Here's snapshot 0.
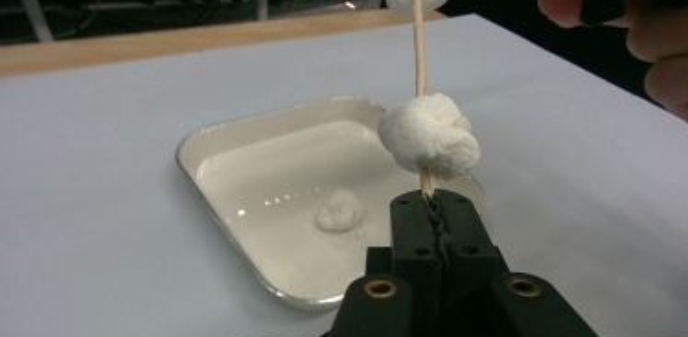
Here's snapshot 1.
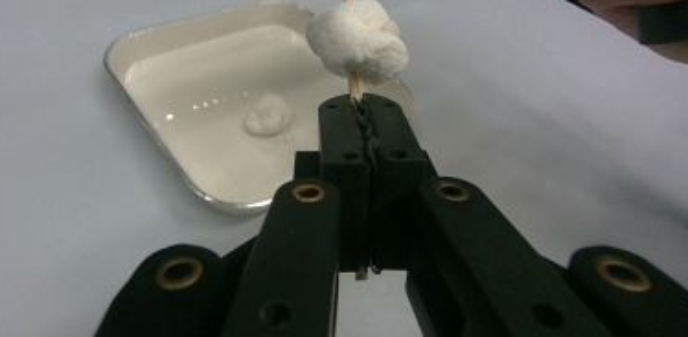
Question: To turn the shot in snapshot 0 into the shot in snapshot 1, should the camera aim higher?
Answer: no

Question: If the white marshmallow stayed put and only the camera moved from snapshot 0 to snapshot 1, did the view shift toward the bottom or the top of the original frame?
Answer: the bottom

